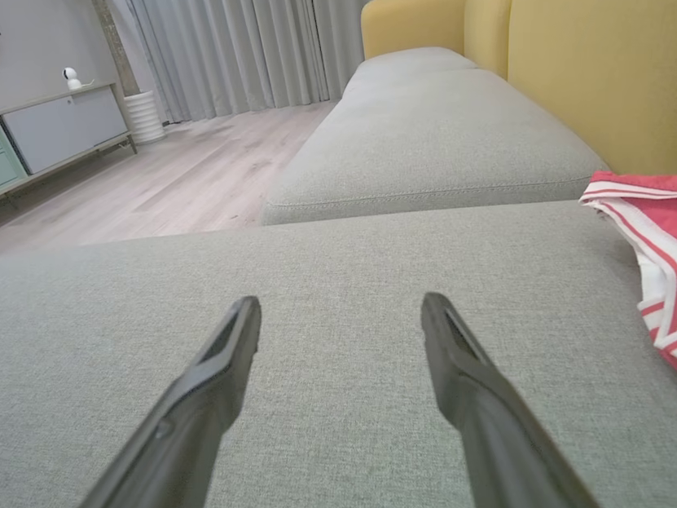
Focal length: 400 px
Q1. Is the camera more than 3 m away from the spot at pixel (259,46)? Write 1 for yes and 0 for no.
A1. 1

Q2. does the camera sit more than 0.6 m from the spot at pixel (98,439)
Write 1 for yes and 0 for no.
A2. 0

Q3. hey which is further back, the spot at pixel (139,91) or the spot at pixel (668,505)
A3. It's the spot at pixel (139,91).

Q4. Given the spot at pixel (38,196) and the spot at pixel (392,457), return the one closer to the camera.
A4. The closer one is the spot at pixel (392,457).

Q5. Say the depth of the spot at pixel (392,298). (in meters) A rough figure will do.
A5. The depth is 0.29 m.

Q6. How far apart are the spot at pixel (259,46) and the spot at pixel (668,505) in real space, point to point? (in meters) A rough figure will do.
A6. Close to 3.98 m.

